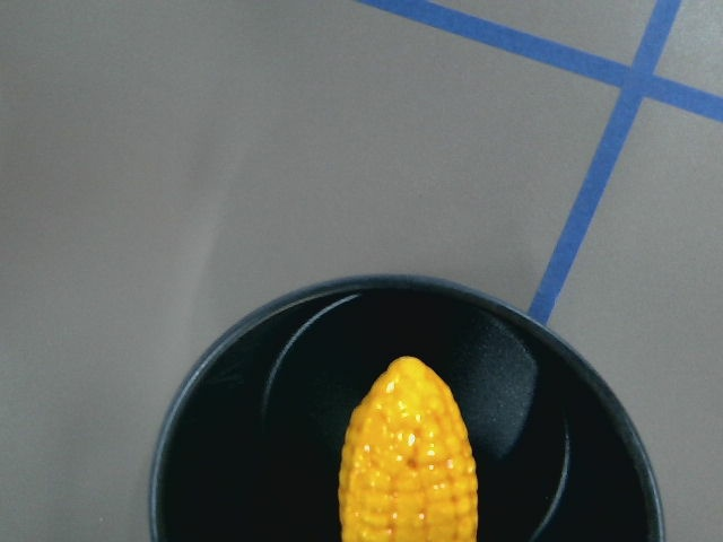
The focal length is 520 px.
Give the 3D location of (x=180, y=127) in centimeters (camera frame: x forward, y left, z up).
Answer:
(26.5, 9.2, 7.2)

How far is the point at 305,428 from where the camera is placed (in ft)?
0.84

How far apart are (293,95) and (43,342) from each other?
0.19 meters

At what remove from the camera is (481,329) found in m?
0.24

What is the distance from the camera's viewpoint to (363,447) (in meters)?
0.19

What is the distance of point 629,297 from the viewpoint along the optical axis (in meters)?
0.24

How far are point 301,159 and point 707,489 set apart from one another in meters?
0.25

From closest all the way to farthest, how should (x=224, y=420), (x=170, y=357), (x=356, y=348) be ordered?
(x=224, y=420) < (x=356, y=348) < (x=170, y=357)

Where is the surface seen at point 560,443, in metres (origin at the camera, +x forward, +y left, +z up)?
(0.242, -0.092, -0.081)

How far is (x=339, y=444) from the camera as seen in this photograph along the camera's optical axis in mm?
254

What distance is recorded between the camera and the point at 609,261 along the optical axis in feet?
0.78

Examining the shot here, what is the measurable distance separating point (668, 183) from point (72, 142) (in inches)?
11.58

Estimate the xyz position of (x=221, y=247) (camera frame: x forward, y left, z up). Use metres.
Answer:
(0.266, 0.071, 0.011)

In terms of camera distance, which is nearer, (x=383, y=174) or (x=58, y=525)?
(x=383, y=174)

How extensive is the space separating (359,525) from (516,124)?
7.22 inches

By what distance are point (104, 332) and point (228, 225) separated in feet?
0.30

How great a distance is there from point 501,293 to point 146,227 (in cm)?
18.3

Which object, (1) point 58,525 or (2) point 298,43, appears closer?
(2) point 298,43

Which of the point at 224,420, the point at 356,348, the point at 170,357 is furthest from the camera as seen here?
the point at 170,357

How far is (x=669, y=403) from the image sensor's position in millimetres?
239

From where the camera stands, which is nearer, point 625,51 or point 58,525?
point 625,51

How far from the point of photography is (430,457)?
0.615ft

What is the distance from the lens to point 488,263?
9.71 inches
